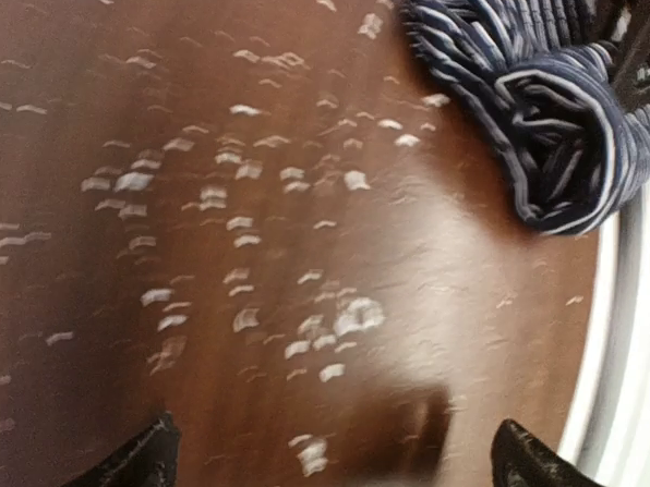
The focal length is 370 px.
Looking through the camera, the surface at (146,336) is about 0.110 meters away.
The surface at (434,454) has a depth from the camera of 0.110 meters.
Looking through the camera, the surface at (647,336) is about 0.124 meters away.
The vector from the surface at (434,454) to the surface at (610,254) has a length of 0.114 meters.
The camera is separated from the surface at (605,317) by 0.123 meters.
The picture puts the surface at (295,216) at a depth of 0.120 meters.
